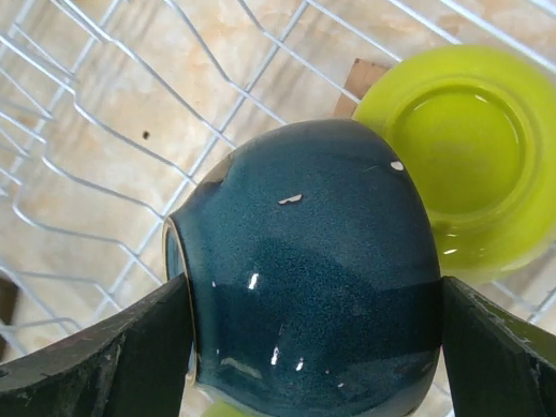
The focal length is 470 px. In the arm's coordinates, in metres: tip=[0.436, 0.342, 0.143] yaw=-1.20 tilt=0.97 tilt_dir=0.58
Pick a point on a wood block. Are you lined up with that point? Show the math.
Wood block: at (367, 69)
Going straight down, the gripper lands at: (319, 285)
Error right in the picture ~ -0.004 m
Error up in the picture ~ 0.110 m
Picture right, in the arm's axes = (cos(yaw), sin(yaw)) = (cos(-1.20), sin(-1.20)) = (0.362, -0.932)
Picture up, in the arm's axes = (-sin(yaw), cos(yaw)) = (0.932, 0.362)
Move = error right * picture right + error up * picture up = -0.004 * (0.362, -0.932) + 0.110 * (0.932, 0.362) = (0.101, 0.044) m
Target = tip + move = (0.436, 0.342) + (0.101, 0.044) = (0.537, 0.386) m
Distance to move = sqrt(0.101**2 + 0.044**2) = 0.110 m
Lined up (within 0.02 m)? 0.110 >= 0.02, so no
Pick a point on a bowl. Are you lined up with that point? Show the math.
Bowl: at (302, 248)
Going straight down, the gripper lands at: (319, 285)
Error right in the picture ~ 0.001 m
Error up in the picture ~ 0.013 m
Picture right, in the arm's axes = (cos(yaw), sin(yaw)) = (cos(-1.20), sin(-1.20)) = (0.362, -0.932)
Picture up, in the arm's axes = (-sin(yaw), cos(yaw)) = (0.932, 0.362)
Move = error right * picture right + error up * picture up = 0.001 * (0.362, -0.932) + 0.013 * (0.932, 0.362) = (0.012, 0.004) m
Target = tip + move = (0.436, 0.342) + (0.012, 0.004) = (0.448, 0.346) m
Distance to move = sqrt(0.012**2 + 0.004**2) = 0.013 m
Lined up (within 0.02 m)? 0.013 < 0.02, so yes
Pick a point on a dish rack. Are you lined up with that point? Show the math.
Dish rack: at (39, 165)
Going straight down, the gripper lands at: (319, 285)
Error right in the picture ~ -0.247 m
Error up in the picture ~ 0.071 m
Picture right, in the arm's axes = (cos(yaw), sin(yaw)) = (cos(-1.20), sin(-1.20)) = (0.362, -0.932)
Picture up, in the arm's axes = (-sin(yaw), cos(yaw)) = (0.932, 0.362)
Move = error right * picture right + error up * picture up = -0.247 * (0.362, -0.932) + 0.071 * (0.932, 0.362) = (-0.023, 0.256) m
Target = tip + move = (0.436, 0.342) + (-0.023, 0.256) = (0.413, 0.598) m
Distance to move = sqrt((-0.023)**2 + 0.256**2) = 0.257 m
Lined up (within 0.02 m)? 0.257 >= 0.02, so no
